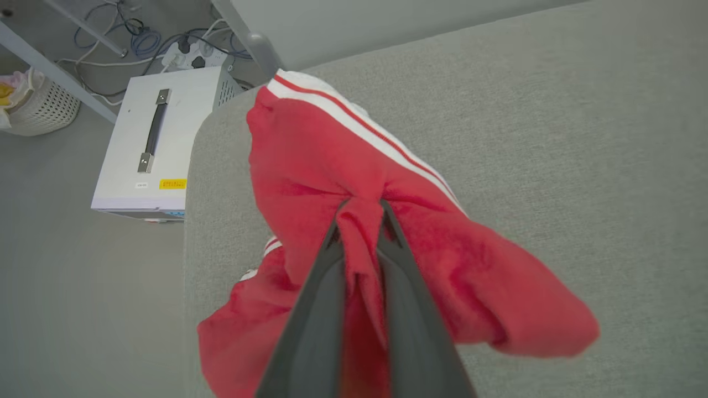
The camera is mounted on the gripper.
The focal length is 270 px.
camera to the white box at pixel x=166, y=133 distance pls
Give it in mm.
570 mm.
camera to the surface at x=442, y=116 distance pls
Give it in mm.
257 mm.
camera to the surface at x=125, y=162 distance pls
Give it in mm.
564 mm.
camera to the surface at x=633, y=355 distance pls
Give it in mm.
182 mm.
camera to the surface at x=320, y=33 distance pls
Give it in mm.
515 mm.
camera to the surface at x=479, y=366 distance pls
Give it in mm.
197 mm.
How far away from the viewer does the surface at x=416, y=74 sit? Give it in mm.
283 mm.
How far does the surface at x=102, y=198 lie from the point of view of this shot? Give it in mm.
547 mm.
